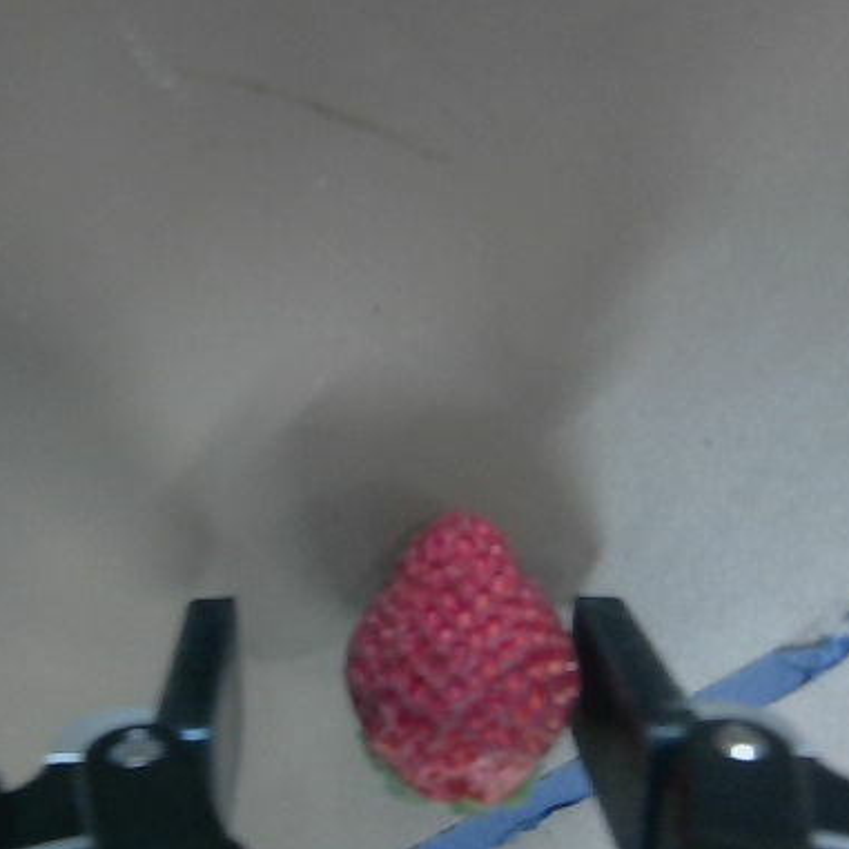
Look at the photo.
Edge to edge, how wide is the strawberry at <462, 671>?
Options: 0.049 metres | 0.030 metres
0.030 metres

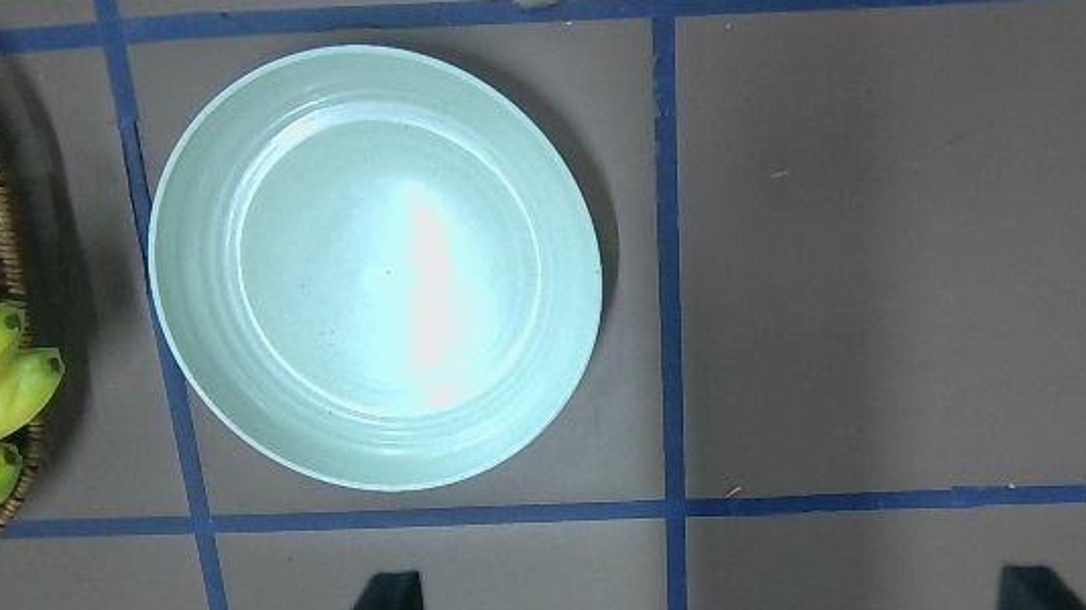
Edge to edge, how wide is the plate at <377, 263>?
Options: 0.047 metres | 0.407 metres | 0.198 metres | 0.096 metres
0.198 metres

